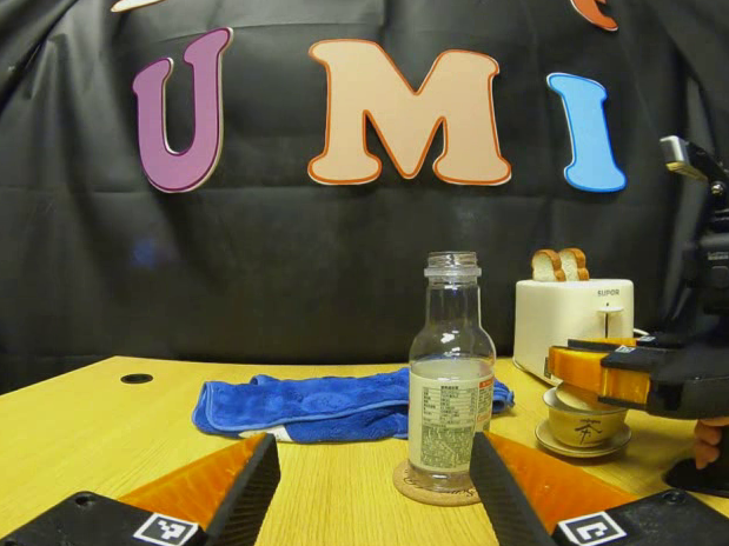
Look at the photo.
1. Roughly how much farther back than the round coaster at (x=436, y=488) is the spot at pixel (x=635, y=90)?
Approximately 16.9 in.
2. Please tell me the depth of the teacup at (x=587, y=427) as seen from the camera.
Approximately 10.1 in.
3. What's the camera's distance to the spot at pixel (x=125, y=281)?
Approximately 24.6 in.
